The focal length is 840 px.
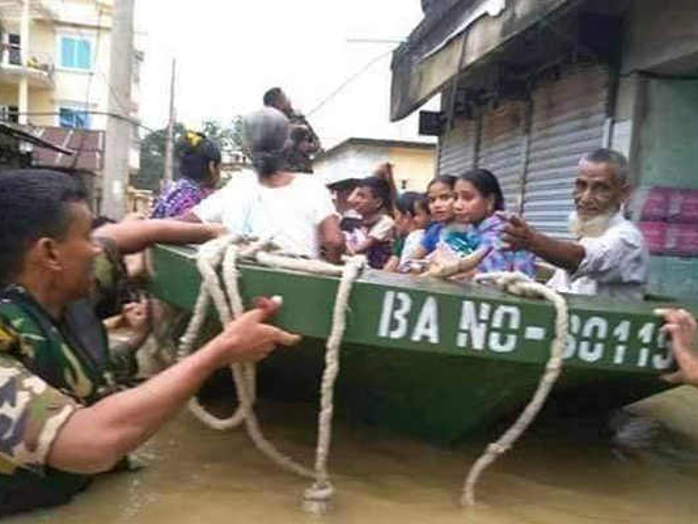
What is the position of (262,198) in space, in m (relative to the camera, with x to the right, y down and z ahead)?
(-0.36, -0.26, 3.48)

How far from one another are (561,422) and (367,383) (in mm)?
1314

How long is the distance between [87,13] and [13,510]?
34903 mm

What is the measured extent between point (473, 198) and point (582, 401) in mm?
1051

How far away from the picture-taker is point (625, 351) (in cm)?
245

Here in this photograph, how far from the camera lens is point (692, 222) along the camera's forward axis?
6195 mm

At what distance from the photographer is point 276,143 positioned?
3.42m

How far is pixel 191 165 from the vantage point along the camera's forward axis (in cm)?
496

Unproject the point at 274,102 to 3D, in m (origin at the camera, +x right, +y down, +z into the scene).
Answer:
(-0.47, -1.01, 5.27)

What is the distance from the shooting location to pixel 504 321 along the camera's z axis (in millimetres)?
2356

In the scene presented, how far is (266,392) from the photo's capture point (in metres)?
3.43

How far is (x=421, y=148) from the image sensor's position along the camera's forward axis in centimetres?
2041

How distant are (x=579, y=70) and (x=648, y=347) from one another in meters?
5.50

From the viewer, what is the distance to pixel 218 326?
269cm

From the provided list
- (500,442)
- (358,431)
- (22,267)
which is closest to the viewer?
(22,267)

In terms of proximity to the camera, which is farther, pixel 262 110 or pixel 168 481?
pixel 262 110

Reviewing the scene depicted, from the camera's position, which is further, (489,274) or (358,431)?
(358,431)

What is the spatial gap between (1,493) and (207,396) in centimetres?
143

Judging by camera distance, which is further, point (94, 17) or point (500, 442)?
point (94, 17)

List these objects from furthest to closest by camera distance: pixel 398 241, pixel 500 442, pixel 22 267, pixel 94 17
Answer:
pixel 94 17, pixel 398 241, pixel 500 442, pixel 22 267

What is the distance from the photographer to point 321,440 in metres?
2.38

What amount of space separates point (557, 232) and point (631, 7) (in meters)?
2.00

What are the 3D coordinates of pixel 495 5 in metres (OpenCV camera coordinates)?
(1.17, -2.04, 6.67)
